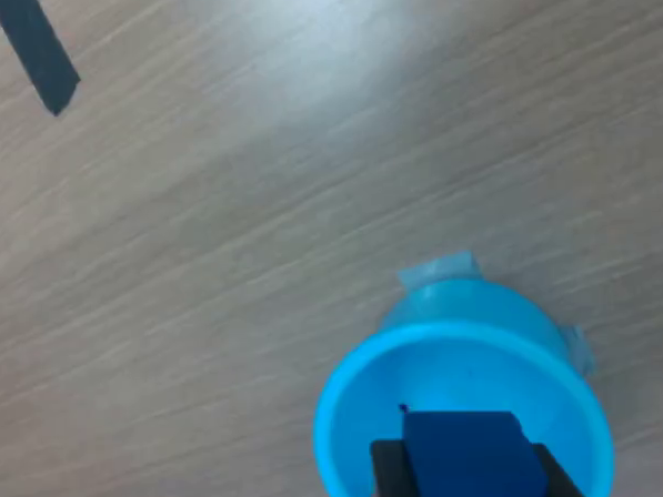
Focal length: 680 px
In this picture, how far from the camera is the surface at (210, 338)?
331 millimetres
At what distance from the camera does the surface at (103, 366) appear?
351 millimetres
Between the surface at (369, 94) and the surface at (210, 338), what's the distance?
141 millimetres
So how much further back is the surface at (118, 304) than the surface at (364, 412), then?
59 millimetres
Less than 600 millimetres between the lens and the surface at (459, 57)? Write 1 for yes and 0 for no.
1
Tell me the distance from the viewpoint to the surface at (101, 32).
301 millimetres
Between the surface at (364, 412) and the surface at (459, 57), how far is it?
147 millimetres
